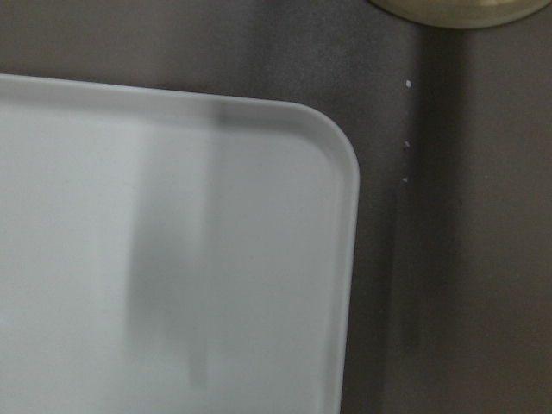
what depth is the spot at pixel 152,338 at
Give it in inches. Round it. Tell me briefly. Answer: 7 in from the camera.
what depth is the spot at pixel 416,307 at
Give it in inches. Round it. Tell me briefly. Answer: 7 in from the camera.
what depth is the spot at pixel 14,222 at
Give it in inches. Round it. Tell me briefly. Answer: 7 in from the camera.
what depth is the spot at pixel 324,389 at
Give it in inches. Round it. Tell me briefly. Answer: 7 in from the camera.
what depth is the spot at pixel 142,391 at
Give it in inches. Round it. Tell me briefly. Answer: 7 in from the camera.
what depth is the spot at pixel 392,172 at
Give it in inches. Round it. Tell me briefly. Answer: 7 in from the camera.
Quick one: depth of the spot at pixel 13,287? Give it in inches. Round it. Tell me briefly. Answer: Roughly 7 in from the viewpoint.
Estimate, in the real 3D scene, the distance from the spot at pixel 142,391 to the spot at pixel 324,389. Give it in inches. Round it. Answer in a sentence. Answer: The distance is about 3 in.
